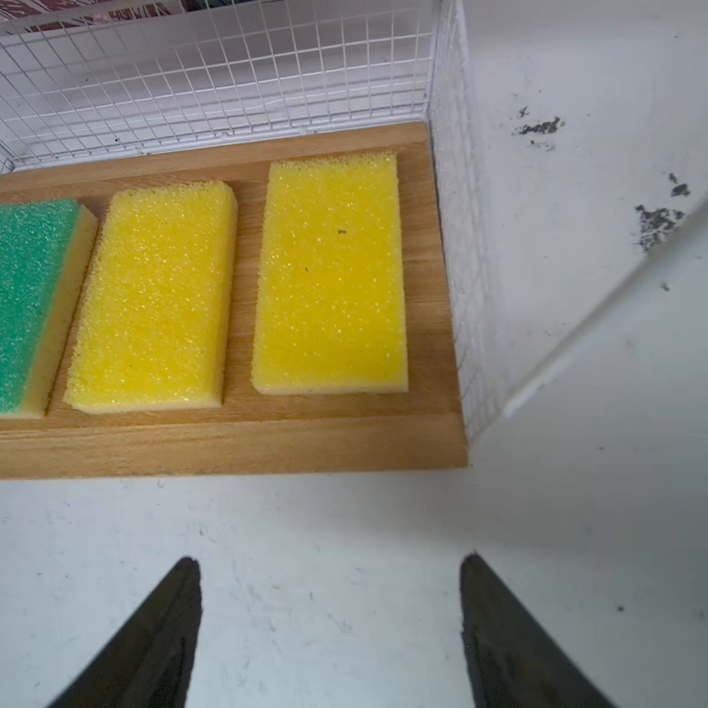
Against the bottom board at column 360, row 431, is the yellow sponge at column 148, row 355 positioned right or left in this shot? -> left
Looking at this image, is the yellow sponge too wide for a gripper whose fingers open to 14 cm? Yes or no? -> No
